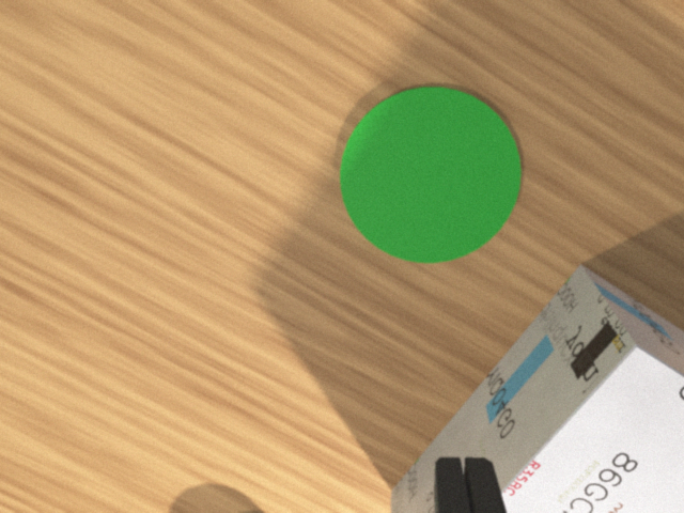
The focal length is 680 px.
As far as I can tell, the box @ [610, 418] is 27.9 cm from the camera.
Measured point to point, the coaster @ [430, 174] and the box @ [610, 418] are 13.9 cm apart.
Measured in 3D, the distance from the spot at pixel [624, 333] to the spot at pixel [81, 196] is 27.1 cm.
In this image, the depth of the coaster @ [430, 174] is roughly 33.3 cm.
As far as I can tell, the spot at pixel [228, 45] is 32.2 cm from the camera.
